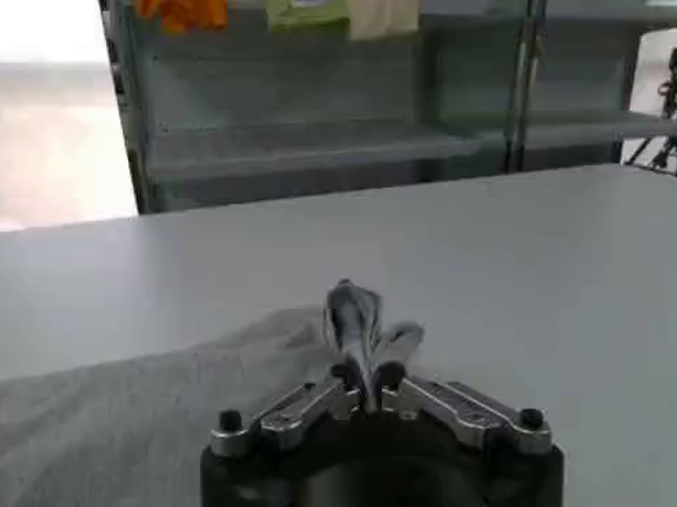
the spot at pixel <286, 126> z distance from camera (meters) = 1.491
the spot at pixel <43, 239> depth (from camera) (meters) = 0.487
the shirt @ <76, 429> depth (from camera) (meters) = 0.235
the spot at pixel <144, 121> depth from viewpoint (meters) = 1.342
distant one of the spot at pixel <546, 72>, the spot at pixel <611, 473> = spot at pixel <546, 72>
range to the spot at pixel <175, 287> (meters) = 0.388
